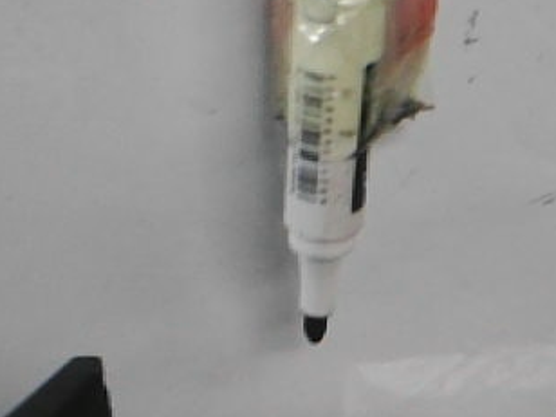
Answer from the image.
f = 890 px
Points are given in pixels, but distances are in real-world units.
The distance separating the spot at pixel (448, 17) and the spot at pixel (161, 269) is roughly 76 mm.
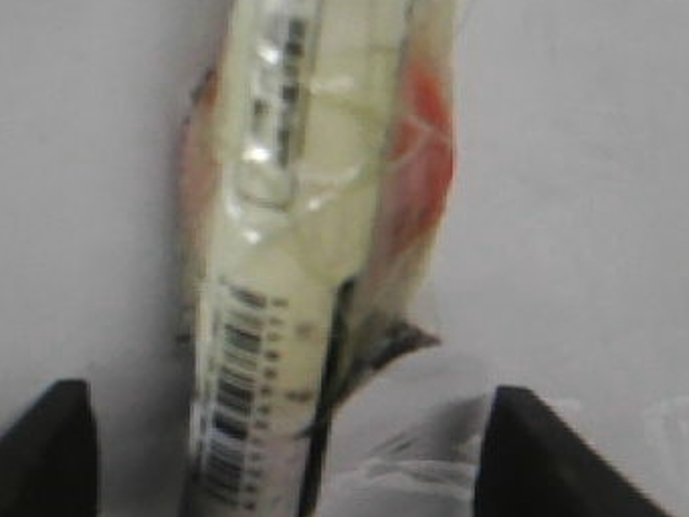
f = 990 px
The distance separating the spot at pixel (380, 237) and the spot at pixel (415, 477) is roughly 52 mm.
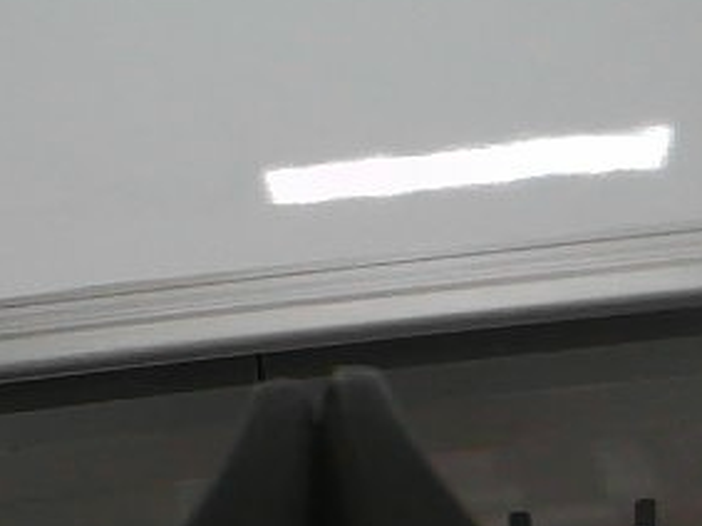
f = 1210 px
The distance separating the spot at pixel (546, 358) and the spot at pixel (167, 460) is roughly 120 mm.
